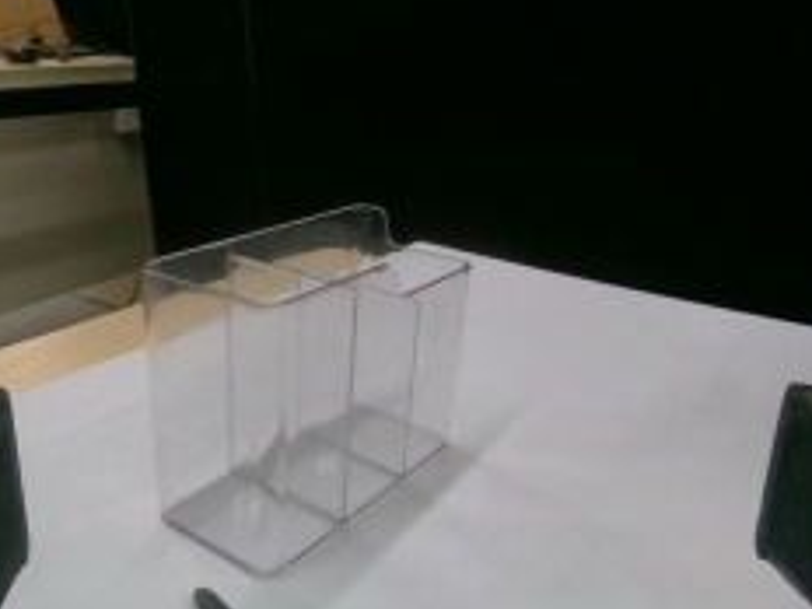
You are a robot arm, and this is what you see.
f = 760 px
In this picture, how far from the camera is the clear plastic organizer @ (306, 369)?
0.241 meters

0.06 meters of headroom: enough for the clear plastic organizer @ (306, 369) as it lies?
no

